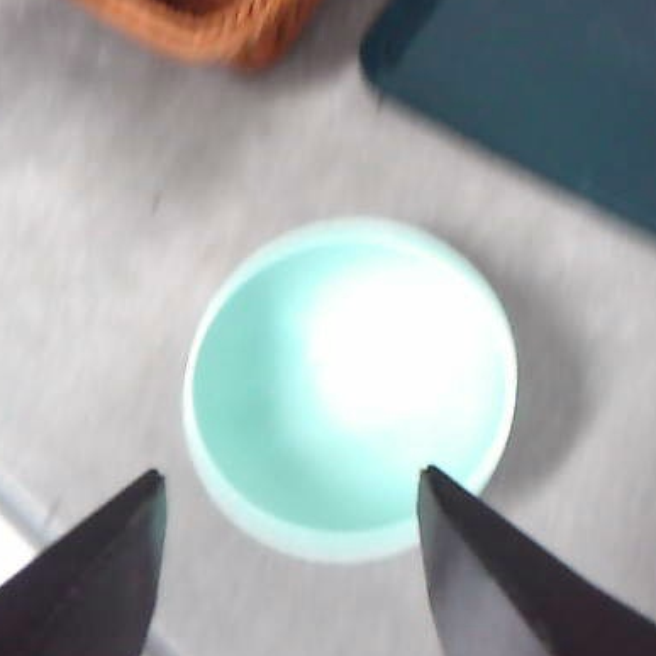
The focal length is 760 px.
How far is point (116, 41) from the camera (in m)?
0.44
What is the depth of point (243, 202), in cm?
37.6
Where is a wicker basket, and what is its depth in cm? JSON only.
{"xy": [238, 14], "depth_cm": 33.2}
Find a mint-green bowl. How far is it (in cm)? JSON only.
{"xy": [351, 361], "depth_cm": 33.4}
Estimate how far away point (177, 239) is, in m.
0.38
